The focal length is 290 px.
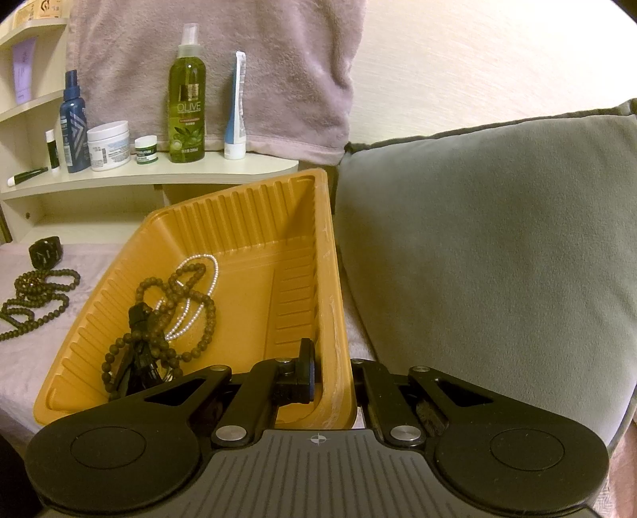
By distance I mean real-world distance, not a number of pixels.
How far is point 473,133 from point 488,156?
48mm

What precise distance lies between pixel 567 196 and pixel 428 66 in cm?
33.0

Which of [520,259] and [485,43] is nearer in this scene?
[520,259]

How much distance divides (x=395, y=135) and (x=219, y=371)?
42.9cm

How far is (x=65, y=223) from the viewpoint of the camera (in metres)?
0.363

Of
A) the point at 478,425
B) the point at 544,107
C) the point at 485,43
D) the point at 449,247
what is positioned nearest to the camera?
the point at 478,425

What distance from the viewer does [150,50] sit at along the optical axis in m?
0.252

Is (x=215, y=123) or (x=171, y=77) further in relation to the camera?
(x=215, y=123)

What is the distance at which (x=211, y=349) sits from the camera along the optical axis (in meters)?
0.213

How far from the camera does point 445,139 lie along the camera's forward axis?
0.760 ft

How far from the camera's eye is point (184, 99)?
0.902 feet

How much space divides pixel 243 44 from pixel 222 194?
0.632 feet

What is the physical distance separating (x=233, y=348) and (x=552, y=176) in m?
0.249

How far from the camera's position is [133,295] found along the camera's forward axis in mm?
227

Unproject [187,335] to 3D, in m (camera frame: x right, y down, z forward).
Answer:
(-0.108, 0.051, 0.226)

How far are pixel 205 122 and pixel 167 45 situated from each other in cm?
12.4

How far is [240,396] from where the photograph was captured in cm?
6.8

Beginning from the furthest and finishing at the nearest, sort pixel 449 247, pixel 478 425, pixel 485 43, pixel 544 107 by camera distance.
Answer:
pixel 544 107 > pixel 485 43 > pixel 449 247 > pixel 478 425

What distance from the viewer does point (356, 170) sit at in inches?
12.37

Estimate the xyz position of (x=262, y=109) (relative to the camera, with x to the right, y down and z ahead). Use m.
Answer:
(-0.070, -0.206, 0.330)

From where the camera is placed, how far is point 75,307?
240 mm

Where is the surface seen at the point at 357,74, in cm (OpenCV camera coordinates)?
(5.3, -27.5, 34.5)
